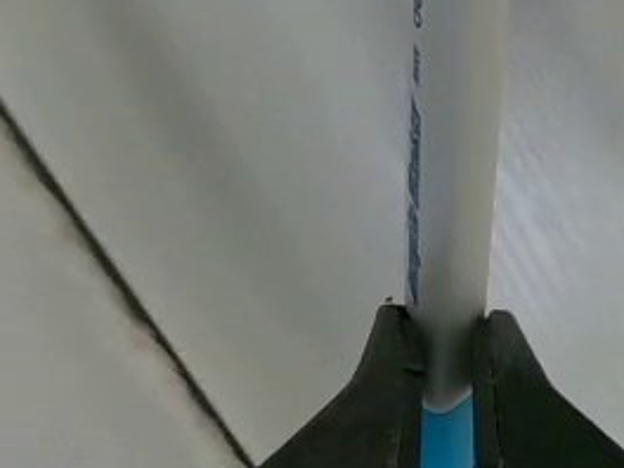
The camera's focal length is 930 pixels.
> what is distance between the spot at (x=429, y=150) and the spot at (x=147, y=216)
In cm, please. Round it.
Straight line: 18 cm.
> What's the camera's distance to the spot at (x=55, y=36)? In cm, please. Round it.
28 cm, roughly.
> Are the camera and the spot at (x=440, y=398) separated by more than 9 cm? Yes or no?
Yes
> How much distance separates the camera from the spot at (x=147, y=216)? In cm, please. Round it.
That's 29 cm.
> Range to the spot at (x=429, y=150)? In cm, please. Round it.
It's about 13 cm away.
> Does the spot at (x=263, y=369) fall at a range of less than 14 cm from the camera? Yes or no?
No
